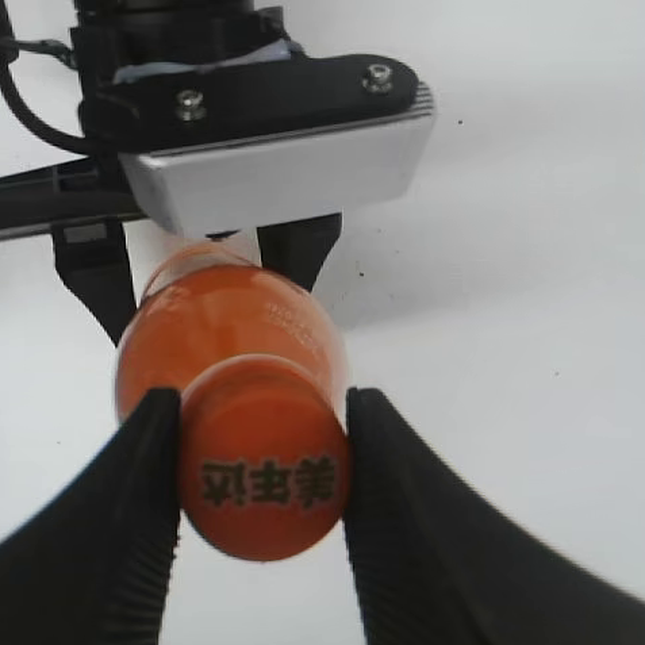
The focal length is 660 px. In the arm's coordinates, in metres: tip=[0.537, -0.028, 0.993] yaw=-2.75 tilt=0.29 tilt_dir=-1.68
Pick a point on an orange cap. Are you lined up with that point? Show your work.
Orange cap: pixel (263, 475)
Spot straight below the gripper: (266, 439)
Offset right in the image ≈ -0.002 m
Offset up in the image ≈ -0.002 m
Image right, in the arm's axes = (cos(yaw), sin(yaw)) = (cos(-2.75), sin(-2.75)) = (-0.924, -0.382)
Image up, in the arm's axes = (-sin(yaw), cos(yaw)) = (0.382, -0.924)
Move = offset right × image right + offset up × image up = -0.002 × (-0.924, -0.382) + (-0.002) × (0.382, -0.924) = (0.001, 0.003) m
New position = tip + move = (0.537, -0.028) + (0.001, 0.003) = (0.538, -0.025) m
Length of the move = √(0.001² + 0.003²) = 0.003 m
Lined up (within 0.02 m)? 0.003 < 0.02, so yes
